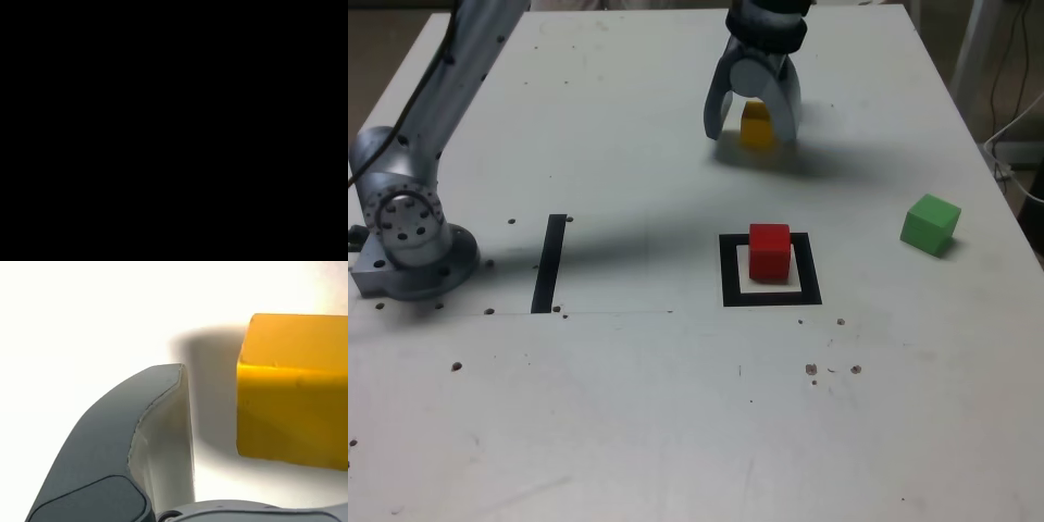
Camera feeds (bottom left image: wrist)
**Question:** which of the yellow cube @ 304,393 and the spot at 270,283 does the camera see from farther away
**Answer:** That's the spot at 270,283.

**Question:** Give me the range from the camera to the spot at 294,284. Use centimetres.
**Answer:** I'd say 12.4 cm.

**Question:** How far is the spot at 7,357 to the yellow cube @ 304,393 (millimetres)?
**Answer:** The distance is about 165 mm.

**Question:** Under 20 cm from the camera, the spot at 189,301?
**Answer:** Yep.

